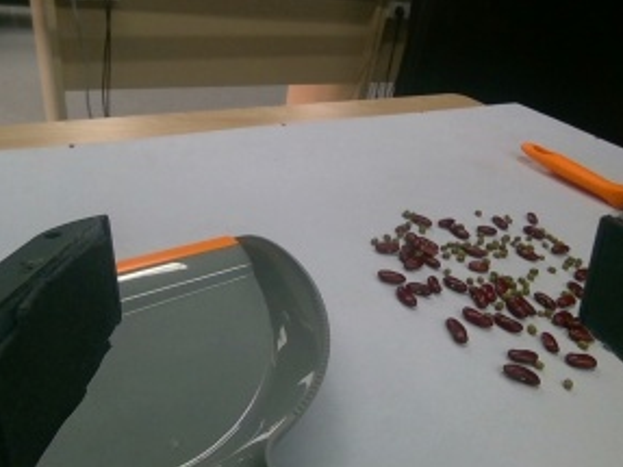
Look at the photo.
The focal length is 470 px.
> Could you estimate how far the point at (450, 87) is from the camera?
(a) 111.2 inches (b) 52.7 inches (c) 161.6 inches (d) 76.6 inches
b
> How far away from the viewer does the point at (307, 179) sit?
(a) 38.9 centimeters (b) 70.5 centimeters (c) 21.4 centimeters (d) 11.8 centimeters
a
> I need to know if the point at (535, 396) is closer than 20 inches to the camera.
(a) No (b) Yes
b
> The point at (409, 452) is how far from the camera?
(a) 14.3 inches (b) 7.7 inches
b
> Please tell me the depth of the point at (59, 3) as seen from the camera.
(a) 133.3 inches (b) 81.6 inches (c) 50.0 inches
c
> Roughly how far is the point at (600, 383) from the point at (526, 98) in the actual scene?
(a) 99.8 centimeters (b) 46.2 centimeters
a
